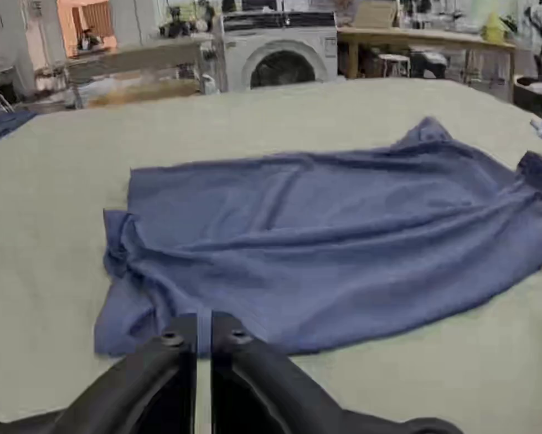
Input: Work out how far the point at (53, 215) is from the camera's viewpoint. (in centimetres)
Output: 37.4 cm
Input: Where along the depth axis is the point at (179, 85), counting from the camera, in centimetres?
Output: 181.0 cm
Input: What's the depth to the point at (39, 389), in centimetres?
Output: 18.1 cm
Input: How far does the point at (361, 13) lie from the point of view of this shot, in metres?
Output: 1.656 m
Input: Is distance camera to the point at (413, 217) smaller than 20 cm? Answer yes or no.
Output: no
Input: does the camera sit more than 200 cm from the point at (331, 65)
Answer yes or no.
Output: no
